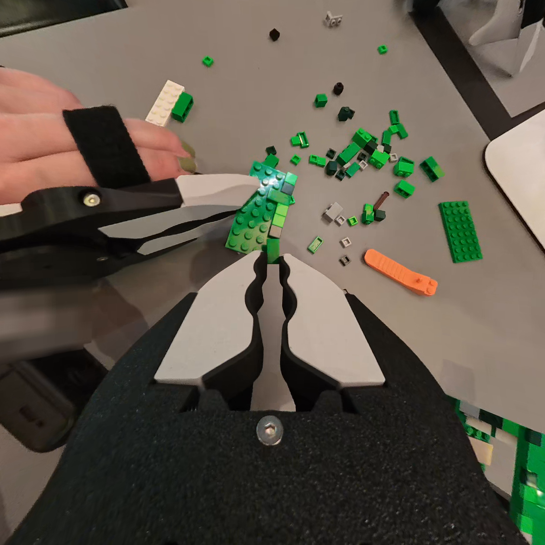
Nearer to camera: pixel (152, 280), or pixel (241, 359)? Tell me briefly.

Between pixel (152, 280) and pixel (241, 359), the one that comes first in depth is pixel (241, 359).

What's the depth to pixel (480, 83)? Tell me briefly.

Along the camera's viewing axis, pixel (480, 83) is 276 millimeters out.

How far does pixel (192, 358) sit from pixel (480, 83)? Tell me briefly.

The direct distance between pixel (480, 83) and pixel (192, 358) works out to 428 millimeters.

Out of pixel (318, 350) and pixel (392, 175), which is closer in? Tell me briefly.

Checking pixel (318, 350) against pixel (392, 175), the one with less depth is pixel (318, 350).

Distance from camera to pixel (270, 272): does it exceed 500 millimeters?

No

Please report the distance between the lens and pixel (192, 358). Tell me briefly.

The depth of pixel (192, 358) is 69 millimeters.

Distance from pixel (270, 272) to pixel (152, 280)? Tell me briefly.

Straight-line distance, pixel (152, 280) to pixel (270, 272): 99 millimeters.

